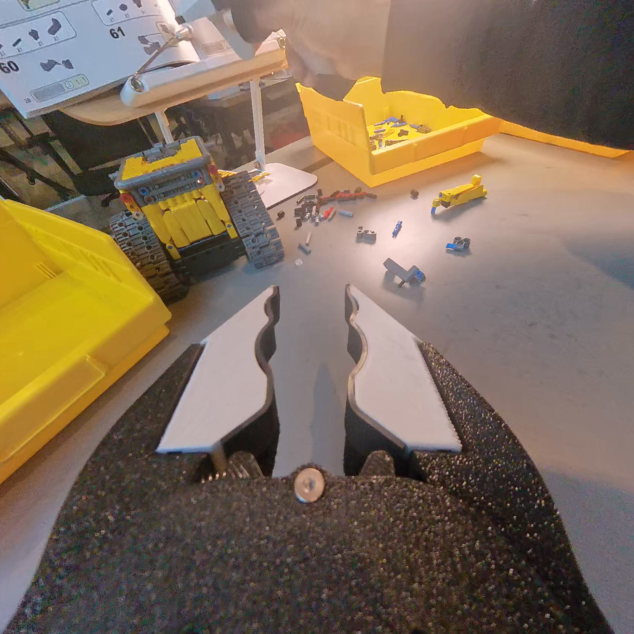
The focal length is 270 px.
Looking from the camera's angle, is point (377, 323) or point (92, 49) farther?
point (92, 49)

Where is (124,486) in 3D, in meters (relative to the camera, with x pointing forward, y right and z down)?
(0.055, -0.040, 0.035)

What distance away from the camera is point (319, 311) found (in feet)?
0.818

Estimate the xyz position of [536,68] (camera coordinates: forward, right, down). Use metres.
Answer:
(0.203, 0.167, -0.190)

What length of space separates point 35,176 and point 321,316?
399.9 cm

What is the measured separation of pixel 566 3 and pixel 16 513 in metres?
0.498

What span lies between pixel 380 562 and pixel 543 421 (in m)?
0.172

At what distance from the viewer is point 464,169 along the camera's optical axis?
1.252ft

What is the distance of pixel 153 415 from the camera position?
0.069m

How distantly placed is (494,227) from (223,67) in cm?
35.0

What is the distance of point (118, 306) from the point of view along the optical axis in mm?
301

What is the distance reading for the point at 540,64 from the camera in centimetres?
20.0

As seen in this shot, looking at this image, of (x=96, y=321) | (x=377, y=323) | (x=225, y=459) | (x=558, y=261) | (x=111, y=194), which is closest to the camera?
(x=225, y=459)

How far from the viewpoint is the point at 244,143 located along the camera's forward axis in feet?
7.731

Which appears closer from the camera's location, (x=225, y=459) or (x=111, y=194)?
(x=225, y=459)

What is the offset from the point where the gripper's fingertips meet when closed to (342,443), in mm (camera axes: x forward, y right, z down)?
(17, 16, 95)

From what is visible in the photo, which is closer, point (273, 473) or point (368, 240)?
point (273, 473)

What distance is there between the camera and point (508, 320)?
20.7 centimetres

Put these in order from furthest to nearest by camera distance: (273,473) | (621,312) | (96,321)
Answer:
(96,321), (621,312), (273,473)

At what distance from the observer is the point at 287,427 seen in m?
0.183

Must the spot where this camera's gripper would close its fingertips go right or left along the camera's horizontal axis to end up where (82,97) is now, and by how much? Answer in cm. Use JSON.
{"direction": "left", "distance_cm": 22.2}

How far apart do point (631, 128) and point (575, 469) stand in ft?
0.825

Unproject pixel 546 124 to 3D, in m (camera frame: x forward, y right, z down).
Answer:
(0.228, 0.197, -0.165)

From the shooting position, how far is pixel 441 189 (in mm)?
357

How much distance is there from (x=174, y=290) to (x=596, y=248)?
1.335 feet

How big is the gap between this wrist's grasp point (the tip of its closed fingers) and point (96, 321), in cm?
27.8

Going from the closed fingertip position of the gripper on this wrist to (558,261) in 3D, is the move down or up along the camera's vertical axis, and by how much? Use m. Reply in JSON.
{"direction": "up", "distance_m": 0.036}
